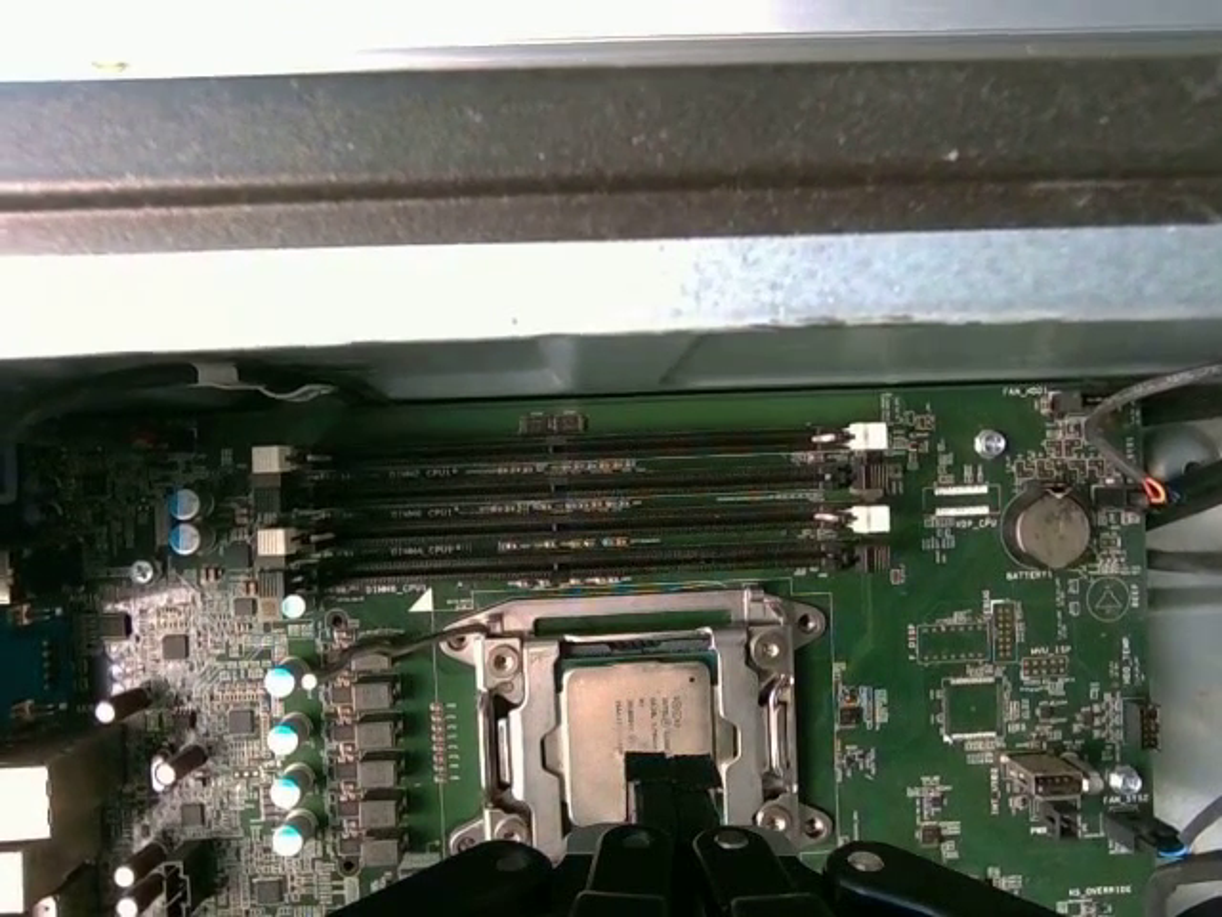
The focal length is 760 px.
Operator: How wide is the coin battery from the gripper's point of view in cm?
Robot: ~2.4 centimeters
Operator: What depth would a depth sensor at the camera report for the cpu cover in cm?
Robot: ~19.5 centimeters
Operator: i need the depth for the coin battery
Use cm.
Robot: ~20.0 centimeters
